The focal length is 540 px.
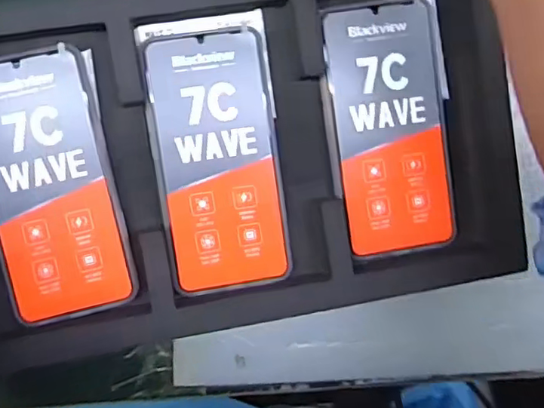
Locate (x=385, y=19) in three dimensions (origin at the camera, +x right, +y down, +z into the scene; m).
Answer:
(0.073, -0.121, 0.353)

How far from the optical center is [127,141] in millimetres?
335

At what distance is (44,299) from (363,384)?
251 millimetres

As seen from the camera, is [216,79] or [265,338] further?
[265,338]

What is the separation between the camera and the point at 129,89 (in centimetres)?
32.1

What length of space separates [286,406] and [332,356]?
10.0cm

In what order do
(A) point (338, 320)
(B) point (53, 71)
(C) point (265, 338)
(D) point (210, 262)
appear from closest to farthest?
1. (B) point (53, 71)
2. (D) point (210, 262)
3. (C) point (265, 338)
4. (A) point (338, 320)

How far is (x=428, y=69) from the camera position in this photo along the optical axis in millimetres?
362

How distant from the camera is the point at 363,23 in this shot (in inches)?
13.75

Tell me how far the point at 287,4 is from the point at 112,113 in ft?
0.431

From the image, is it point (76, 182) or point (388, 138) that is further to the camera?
point (388, 138)

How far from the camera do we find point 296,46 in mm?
348

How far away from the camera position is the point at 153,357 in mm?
403

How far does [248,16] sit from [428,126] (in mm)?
140

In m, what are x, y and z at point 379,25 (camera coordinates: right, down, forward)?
(0.069, -0.117, 0.352)

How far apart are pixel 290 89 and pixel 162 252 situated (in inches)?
5.30

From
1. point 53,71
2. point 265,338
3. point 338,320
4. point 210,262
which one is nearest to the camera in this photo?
point 53,71

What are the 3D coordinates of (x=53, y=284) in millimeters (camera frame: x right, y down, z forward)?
(-137, 50, 330)

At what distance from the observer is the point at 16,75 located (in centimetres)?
31.0

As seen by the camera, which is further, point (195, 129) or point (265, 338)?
point (265, 338)

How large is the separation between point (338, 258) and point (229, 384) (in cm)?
14.0

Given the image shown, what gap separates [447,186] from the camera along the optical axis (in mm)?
375

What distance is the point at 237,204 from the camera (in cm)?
34.8
